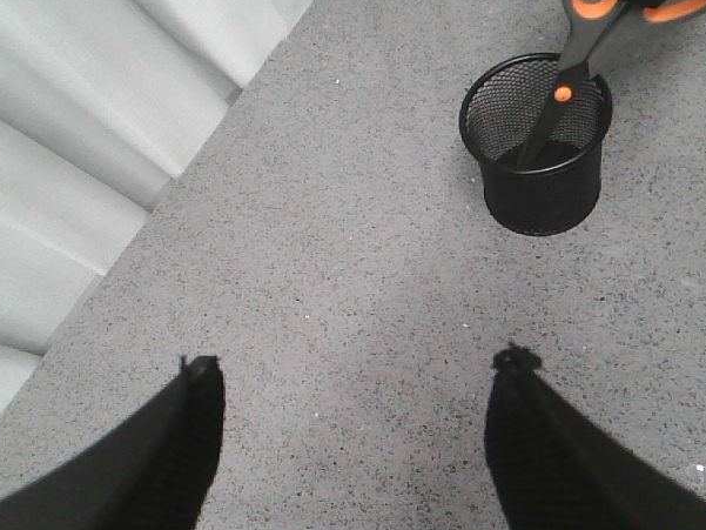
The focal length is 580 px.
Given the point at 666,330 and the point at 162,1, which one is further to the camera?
the point at 162,1

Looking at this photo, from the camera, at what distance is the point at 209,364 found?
11.0 cm

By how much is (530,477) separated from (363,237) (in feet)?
1.24

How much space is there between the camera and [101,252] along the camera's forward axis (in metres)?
0.52

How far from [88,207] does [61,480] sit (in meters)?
0.46

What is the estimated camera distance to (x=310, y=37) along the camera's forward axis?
1.892ft

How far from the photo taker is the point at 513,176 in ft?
1.14

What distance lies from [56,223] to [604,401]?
1.369ft

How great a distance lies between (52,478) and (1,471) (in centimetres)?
50.2

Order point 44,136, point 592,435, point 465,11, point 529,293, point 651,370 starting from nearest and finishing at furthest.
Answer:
point 592,435, point 651,370, point 529,293, point 44,136, point 465,11

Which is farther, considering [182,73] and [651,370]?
[182,73]

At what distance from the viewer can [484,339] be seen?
40.4 cm

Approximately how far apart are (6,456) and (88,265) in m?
0.17

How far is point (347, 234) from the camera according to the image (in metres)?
0.47

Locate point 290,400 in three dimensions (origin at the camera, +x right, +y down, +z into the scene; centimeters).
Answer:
(-4.6, 9.9, 43.2)

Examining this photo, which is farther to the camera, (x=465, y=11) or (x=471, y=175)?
(x=465, y=11)

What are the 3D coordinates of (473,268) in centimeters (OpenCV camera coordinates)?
(8.9, 0.3, 42.6)

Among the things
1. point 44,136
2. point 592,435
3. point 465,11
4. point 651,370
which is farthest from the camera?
point 465,11

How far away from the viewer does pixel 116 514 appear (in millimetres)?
67

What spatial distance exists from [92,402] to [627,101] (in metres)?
0.49

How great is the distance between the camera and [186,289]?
1.641ft

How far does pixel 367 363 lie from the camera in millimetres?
424

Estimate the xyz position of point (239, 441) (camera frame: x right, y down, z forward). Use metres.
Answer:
(-0.083, 0.128, 0.432)
